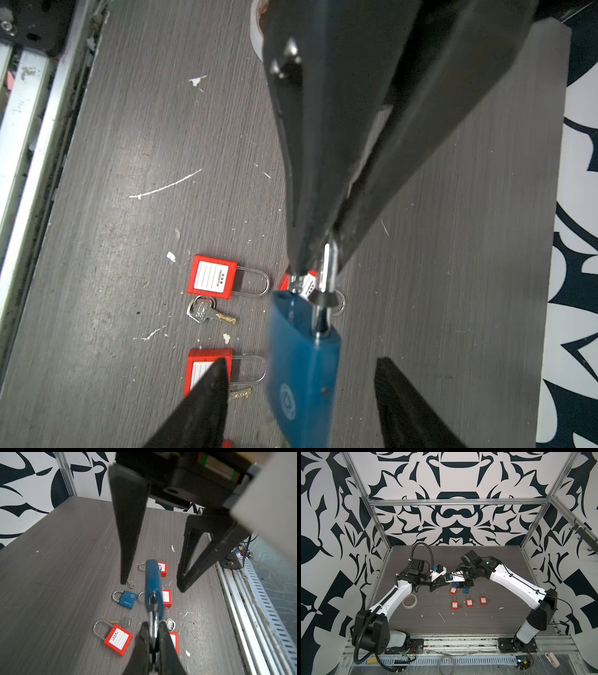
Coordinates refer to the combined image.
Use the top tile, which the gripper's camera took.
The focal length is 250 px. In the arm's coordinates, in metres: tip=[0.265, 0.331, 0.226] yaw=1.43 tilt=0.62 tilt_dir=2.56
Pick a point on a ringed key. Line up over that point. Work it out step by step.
Ringed key: at (203, 310)
Spot straight below the gripper: (303, 369)
Gap right in the image ≈ -0.052 m
Gap up in the image ≈ -0.022 m, ignoring height (the point only appears above the landing spot because of the viewpoint)
Image right, in the arm's axes = (cos(yaw), sin(yaw)) = (cos(1.43), sin(1.43)) = (0.140, 0.990)
Image up, in the arm's axes = (-sin(yaw), cos(yaw)) = (-0.990, 0.140)
Move = gap right × image right + gap up × image up = -0.052 × (0.140, 0.990) + (-0.022) × (-0.990, 0.140) = (0.014, -0.055) m
Goal = tip + move = (0.265, 0.331) + (0.014, -0.055) = (0.279, 0.276) m
Distance to move = √(0.014² + (-0.055)²) = 0.057 m
Lined up before moving (within 0.02 m)? 0.057 ≥ 0.02, so no
